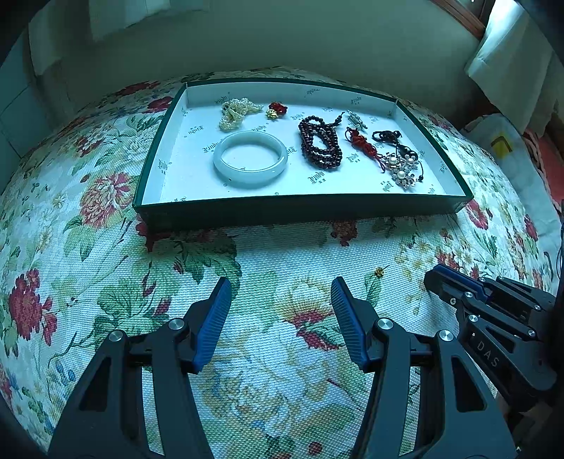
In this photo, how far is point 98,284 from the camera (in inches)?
4.66

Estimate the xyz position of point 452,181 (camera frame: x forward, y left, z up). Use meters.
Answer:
(0.208, -0.216, 0.059)

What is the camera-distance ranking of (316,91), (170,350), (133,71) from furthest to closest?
(133,71), (316,91), (170,350)

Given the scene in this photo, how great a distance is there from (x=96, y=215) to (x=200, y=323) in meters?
0.164

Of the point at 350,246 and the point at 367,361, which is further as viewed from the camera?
the point at 350,246

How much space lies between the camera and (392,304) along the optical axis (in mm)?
143

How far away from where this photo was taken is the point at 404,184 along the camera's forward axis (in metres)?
0.205

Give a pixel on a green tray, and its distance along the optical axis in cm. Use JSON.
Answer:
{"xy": [300, 208], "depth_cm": 15.0}

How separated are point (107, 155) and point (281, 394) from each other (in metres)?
0.293

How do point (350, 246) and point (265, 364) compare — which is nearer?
point (265, 364)

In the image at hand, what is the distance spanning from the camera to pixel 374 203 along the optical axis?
0.158 metres

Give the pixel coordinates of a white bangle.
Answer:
(250, 161)

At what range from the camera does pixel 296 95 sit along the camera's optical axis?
26.6cm

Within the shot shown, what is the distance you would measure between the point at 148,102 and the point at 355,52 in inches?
19.05

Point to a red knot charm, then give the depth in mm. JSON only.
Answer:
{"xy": [363, 141], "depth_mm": 224}

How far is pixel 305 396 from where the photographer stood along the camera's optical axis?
0.104 meters

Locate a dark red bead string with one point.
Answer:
(320,144)

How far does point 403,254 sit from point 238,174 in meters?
0.157

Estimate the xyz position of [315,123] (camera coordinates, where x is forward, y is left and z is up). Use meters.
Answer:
(0.242, -0.041, 0.128)

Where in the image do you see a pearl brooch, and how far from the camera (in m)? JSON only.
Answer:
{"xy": [402, 169], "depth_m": 0.207}

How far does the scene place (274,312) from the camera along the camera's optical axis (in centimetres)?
13.2

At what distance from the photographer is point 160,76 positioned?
349 millimetres

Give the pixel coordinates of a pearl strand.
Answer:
(234, 111)
